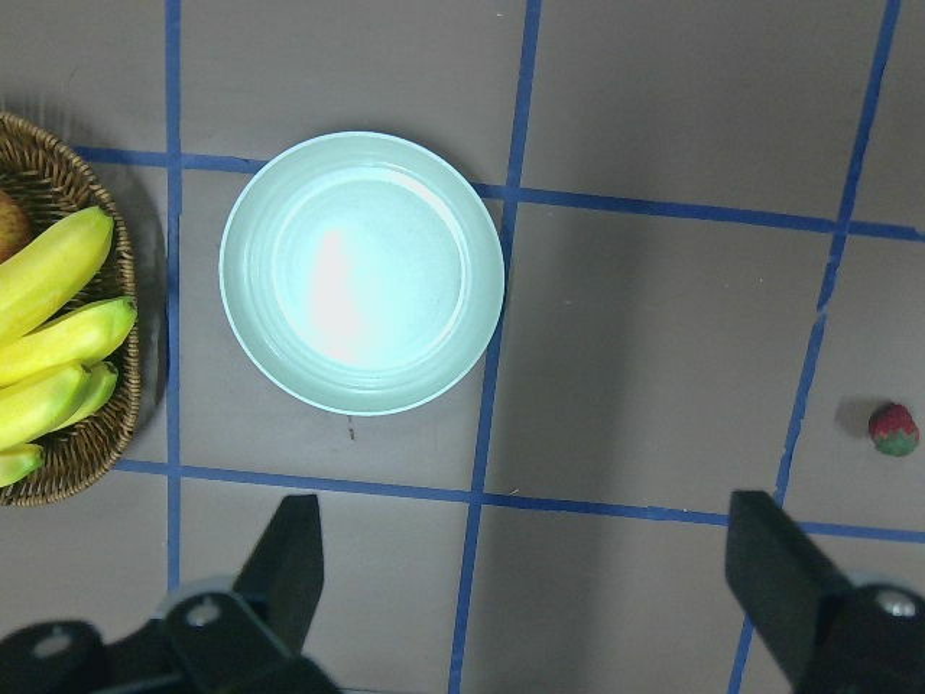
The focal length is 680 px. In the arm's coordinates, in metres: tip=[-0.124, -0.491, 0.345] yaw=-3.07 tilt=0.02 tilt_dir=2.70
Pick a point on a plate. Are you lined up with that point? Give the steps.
Plate: pixel (362, 266)
Spot straight below the gripper: (491, 301)
Offset right in the image: about -0.090 m
Offset up in the image: about 0.025 m
Image right, in the arm's axes = (cos(yaw), sin(yaw)) = (cos(-3.07), sin(-3.07)) = (-0.997, -0.072)
Image up, in the arm's axes = (-sin(yaw), cos(yaw)) = (0.072, -0.997)
Move = offset right * image right + offset up * image up = -0.090 * (-0.997, -0.072) + 0.025 * (0.072, -0.997) = (0.092, -0.018) m
Goal = tip + move = (-0.124, -0.491) + (0.092, -0.018) = (-0.032, -0.509) m
Distance to move = sqrt(0.092^2 + (-0.018)^2) = 0.094 m
Lined up (within 0.02 m)? 0.094 >= 0.02, so no
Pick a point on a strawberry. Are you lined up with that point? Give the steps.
Strawberry: pixel (893, 433)
Spot straight below the gripper: (491, 301)
Offset right in the image: about 0.293 m
Offset up in the image: about -0.103 m
Image right, in the arm's axes = (cos(yaw), sin(yaw)) = (cos(-3.07), sin(-3.07)) = (-0.997, -0.072)
Image up, in the arm's axes = (-sin(yaw), cos(yaw)) = (0.072, -0.997)
Move = offset right * image right + offset up * image up = 0.293 * (-0.997, -0.072) + (-0.103) * (0.072, -0.997) = (-0.300, 0.082) m
Goal = tip + move = (-0.124, -0.491) + (-0.300, 0.082) = (-0.424, -0.409) m
Distance to move = sqrt((-0.300)^2 + 0.082^2) = 0.311 m
Lined up (within 0.02 m)? 0.311 >= 0.02, so no
